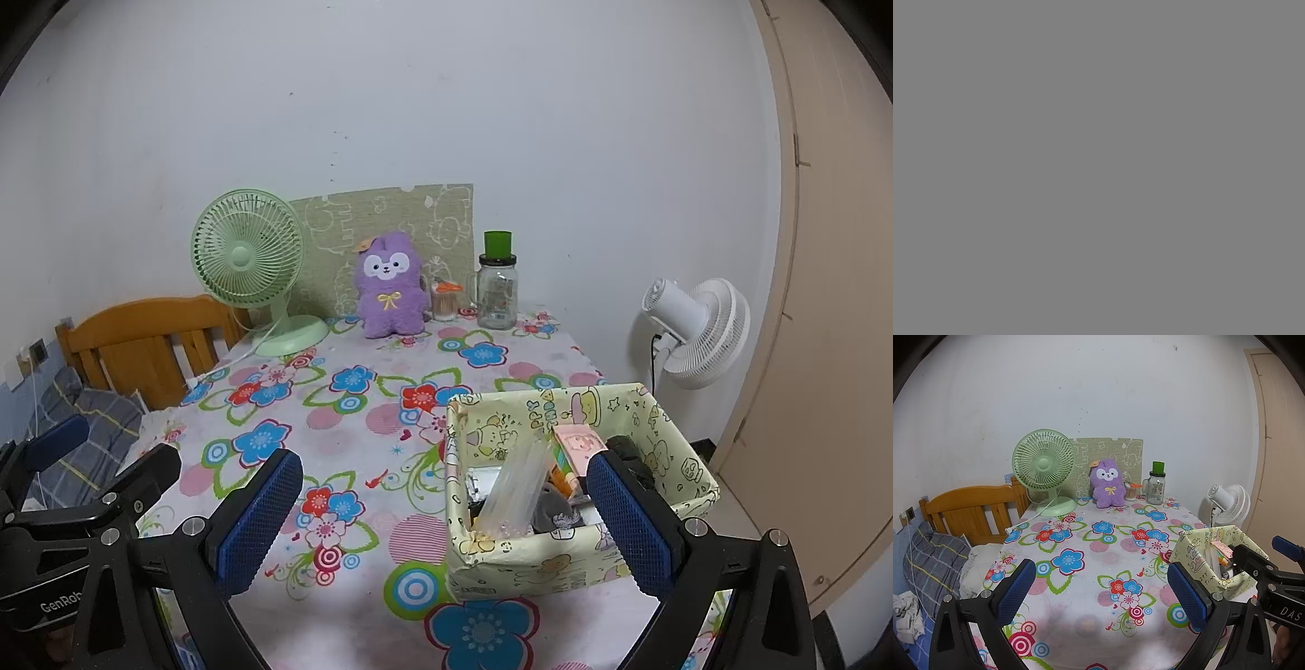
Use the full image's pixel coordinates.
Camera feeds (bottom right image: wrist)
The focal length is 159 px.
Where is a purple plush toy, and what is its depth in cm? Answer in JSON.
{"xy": [1107, 483], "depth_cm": 63.8}
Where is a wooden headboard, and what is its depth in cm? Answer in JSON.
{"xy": [967, 508], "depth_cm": 66.2}
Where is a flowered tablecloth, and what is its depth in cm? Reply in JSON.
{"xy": [1099, 562], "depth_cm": 37.6}
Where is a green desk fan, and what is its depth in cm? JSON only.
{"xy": [1043, 467], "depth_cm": 46.4}
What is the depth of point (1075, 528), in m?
0.516
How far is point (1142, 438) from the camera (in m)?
0.680
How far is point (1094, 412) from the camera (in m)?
0.604
